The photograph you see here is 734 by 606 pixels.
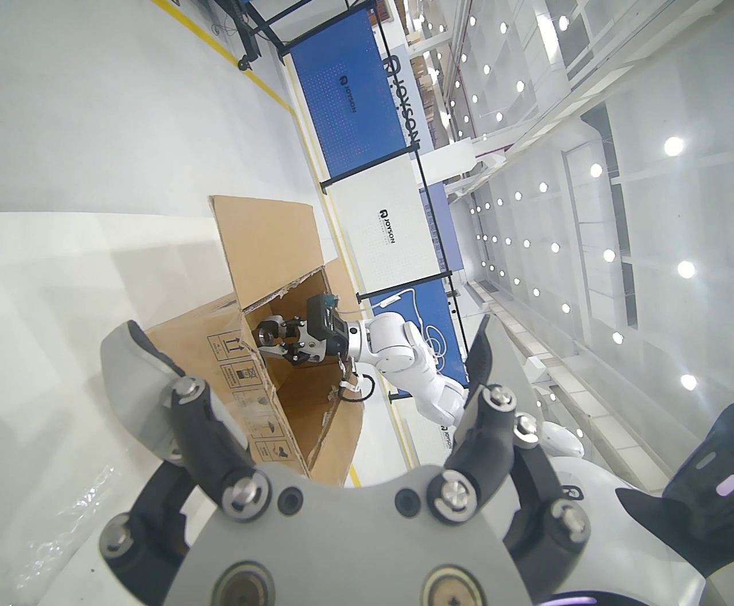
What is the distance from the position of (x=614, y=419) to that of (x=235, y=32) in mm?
7288

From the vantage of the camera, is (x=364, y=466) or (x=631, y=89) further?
(x=631, y=89)

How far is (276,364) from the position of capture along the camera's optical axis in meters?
0.60

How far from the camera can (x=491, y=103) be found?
5.47 m

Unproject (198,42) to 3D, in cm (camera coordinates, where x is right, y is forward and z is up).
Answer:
(-96.0, 159.5, 167.4)

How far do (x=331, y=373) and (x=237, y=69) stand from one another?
2.57 m

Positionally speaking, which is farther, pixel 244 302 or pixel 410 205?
pixel 410 205

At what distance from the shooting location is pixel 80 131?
85.7 cm

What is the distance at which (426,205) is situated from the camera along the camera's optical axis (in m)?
3.05

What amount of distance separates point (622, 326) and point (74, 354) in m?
6.26

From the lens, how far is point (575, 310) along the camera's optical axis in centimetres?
523.6

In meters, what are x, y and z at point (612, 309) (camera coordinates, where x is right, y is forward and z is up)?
(4.438, 4.422, -0.027)

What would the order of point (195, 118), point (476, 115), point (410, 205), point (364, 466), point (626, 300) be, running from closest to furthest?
point (195, 118), point (364, 466), point (410, 205), point (626, 300), point (476, 115)

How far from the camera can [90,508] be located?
0.803 ft

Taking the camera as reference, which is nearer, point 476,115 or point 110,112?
point 110,112

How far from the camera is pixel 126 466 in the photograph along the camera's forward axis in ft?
0.95

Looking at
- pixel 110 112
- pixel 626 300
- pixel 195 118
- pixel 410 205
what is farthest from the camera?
pixel 626 300

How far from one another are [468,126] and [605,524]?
24.331 ft

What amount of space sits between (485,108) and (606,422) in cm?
651.9

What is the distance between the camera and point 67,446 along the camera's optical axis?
0.24 meters

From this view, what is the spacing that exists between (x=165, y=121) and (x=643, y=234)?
553.0cm

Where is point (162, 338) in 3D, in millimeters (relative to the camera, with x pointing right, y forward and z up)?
(-234, 334, -38)

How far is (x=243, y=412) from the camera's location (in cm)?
33.4
